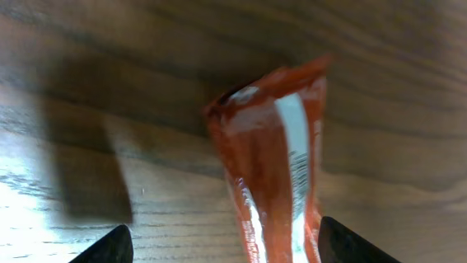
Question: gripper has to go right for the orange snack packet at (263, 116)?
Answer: yes

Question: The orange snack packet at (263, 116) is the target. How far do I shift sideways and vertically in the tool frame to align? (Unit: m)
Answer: right by 0.016 m, then up by 0.042 m

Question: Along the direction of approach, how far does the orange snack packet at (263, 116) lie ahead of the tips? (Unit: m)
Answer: ~0.019 m

